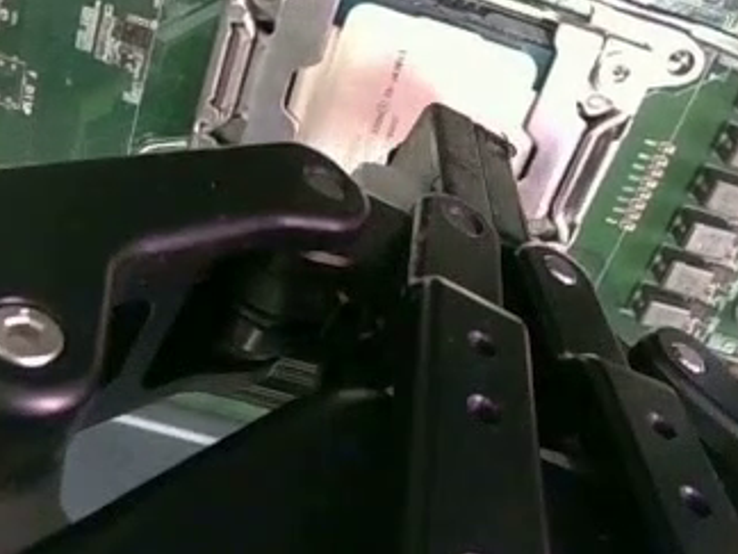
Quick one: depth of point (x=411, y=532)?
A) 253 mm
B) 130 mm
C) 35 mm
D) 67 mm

D

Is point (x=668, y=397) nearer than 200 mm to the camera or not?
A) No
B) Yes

B

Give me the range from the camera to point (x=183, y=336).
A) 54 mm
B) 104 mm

B

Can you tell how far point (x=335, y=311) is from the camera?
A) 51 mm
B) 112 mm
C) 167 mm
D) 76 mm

B

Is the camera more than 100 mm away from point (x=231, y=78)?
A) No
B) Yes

B

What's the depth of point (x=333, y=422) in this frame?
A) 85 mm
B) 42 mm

A

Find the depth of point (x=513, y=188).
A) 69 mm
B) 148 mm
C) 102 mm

B

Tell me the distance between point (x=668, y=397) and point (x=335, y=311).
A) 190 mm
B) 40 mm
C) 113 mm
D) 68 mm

B

